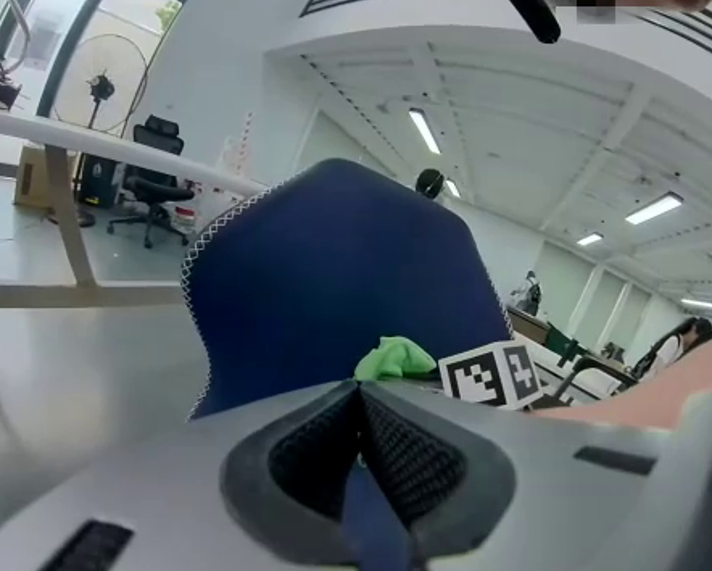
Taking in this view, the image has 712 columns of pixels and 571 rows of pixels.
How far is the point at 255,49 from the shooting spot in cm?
208.9

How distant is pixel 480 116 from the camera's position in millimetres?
2512

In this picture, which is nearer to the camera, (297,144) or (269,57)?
(269,57)

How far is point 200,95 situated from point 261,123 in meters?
0.904

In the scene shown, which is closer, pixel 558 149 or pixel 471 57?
pixel 471 57

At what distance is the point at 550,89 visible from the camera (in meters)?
1.468

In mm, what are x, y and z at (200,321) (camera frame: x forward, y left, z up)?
(256, 181, -45)

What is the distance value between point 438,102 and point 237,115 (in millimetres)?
2497

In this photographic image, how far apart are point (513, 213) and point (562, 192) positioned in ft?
4.921

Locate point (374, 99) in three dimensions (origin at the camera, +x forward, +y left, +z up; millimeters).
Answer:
(3152, -304, 2878)

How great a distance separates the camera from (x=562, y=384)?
0.774m

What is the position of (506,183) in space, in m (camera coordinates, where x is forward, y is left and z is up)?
(4.160, -3.021, 1.988)

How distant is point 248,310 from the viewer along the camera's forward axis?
0.841 feet

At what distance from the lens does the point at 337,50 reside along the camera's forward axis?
2180mm

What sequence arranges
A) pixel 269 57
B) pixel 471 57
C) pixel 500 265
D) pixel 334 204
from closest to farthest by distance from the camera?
pixel 334 204
pixel 471 57
pixel 269 57
pixel 500 265

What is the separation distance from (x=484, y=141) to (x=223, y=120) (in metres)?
3.691

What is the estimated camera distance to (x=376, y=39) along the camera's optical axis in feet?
5.148

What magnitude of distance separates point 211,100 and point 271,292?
10.763 ft

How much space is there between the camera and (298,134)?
328.7 cm

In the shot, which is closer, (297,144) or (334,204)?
(334,204)

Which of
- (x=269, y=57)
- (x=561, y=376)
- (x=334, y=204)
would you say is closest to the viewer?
(x=334, y=204)

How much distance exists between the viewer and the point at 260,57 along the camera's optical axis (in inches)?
86.46

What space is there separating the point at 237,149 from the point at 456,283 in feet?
1.955
